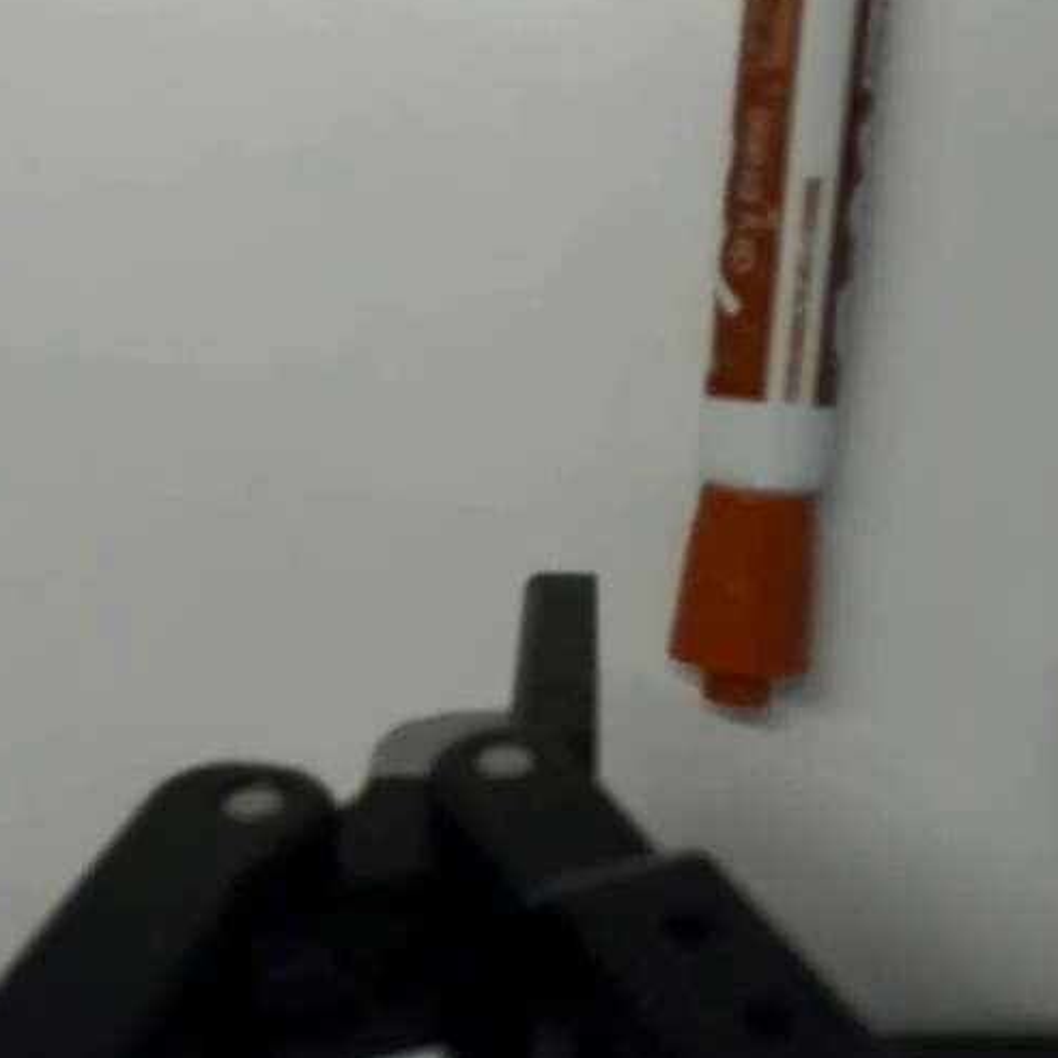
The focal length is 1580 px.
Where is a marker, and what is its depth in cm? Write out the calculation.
Pixel: (747, 422)
Edges: (723, 205), (862, 220)
Apparent size = sqrt((862 - 723)^2 + (220 - 205)^2) = 140 px
True size: about 1.8 cm
Distance from the camera = focal length * true size / apparent size = 1580 * 1.8 / 140 = 20.3 cm
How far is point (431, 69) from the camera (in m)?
0.215
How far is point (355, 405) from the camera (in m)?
0.221
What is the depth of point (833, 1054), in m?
0.084
